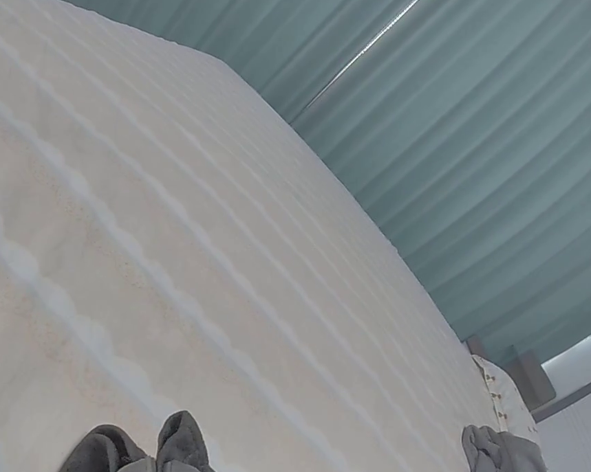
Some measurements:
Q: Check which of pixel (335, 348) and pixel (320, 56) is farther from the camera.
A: Pixel (320, 56) is the farther one.
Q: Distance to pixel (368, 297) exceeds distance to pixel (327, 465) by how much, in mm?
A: That's about 361 millimetres.
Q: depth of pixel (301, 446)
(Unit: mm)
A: Around 231 millimetres.
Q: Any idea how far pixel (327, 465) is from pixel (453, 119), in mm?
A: Just about 1560 millimetres.
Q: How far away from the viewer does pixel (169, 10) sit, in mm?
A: About 1511 millimetres from the camera.
